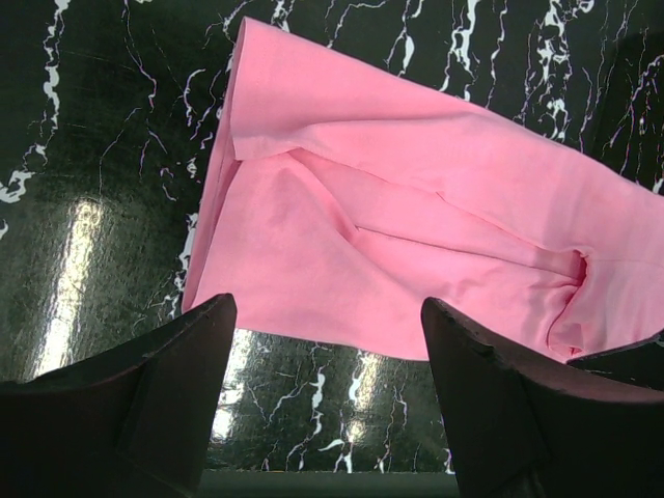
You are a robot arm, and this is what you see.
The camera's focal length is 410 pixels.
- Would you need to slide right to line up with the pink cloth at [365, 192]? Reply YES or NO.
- YES.
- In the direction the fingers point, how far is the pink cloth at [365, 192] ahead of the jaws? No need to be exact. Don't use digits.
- Seven inches.
